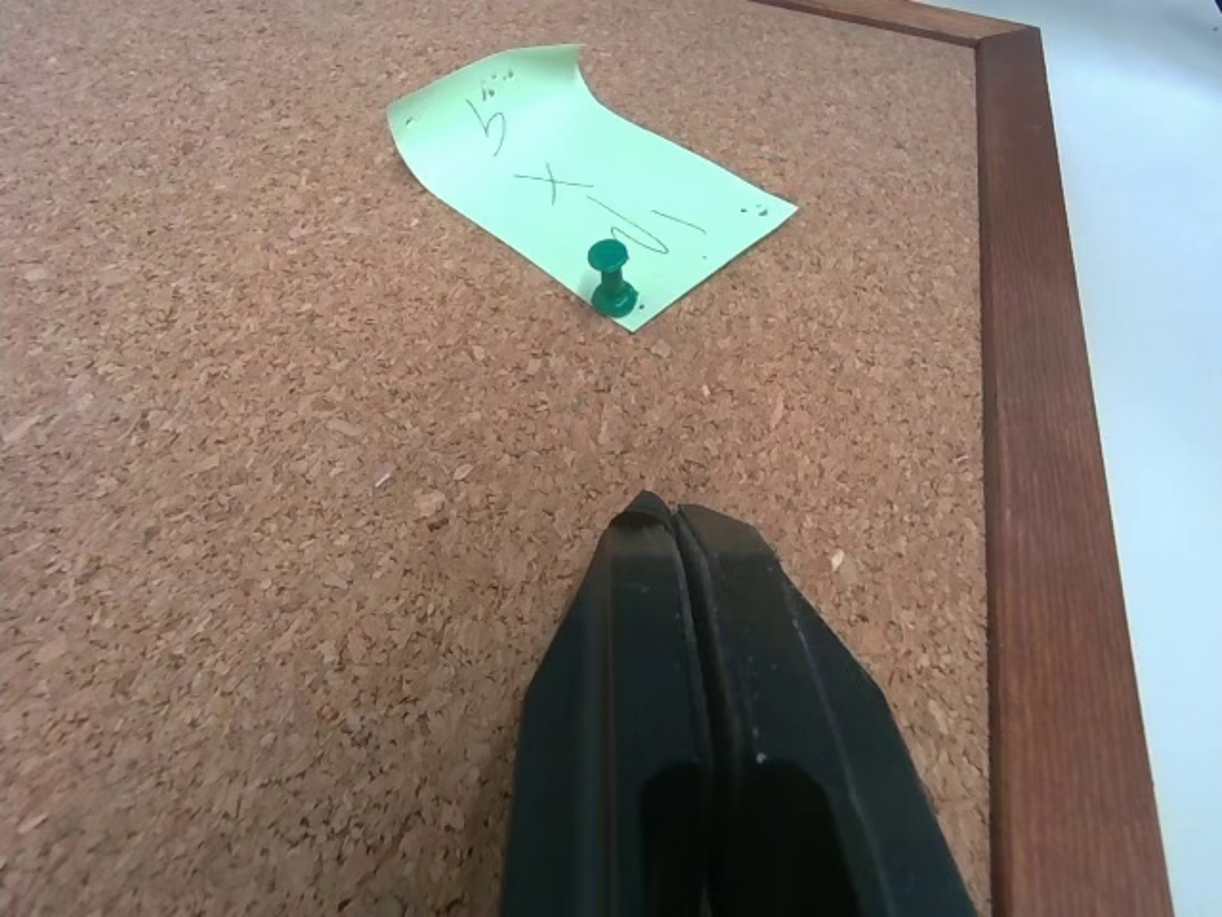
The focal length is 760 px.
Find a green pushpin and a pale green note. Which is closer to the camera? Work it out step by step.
Green pushpin: at (611, 279), depth ~ 12.9 cm
Pale green note: at (571, 172), depth ~ 15.8 cm
Depths: 12.9 < 15.8
Closer: green pushpin
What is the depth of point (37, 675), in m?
0.088
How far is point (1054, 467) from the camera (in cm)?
11.7
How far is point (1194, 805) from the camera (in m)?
0.099
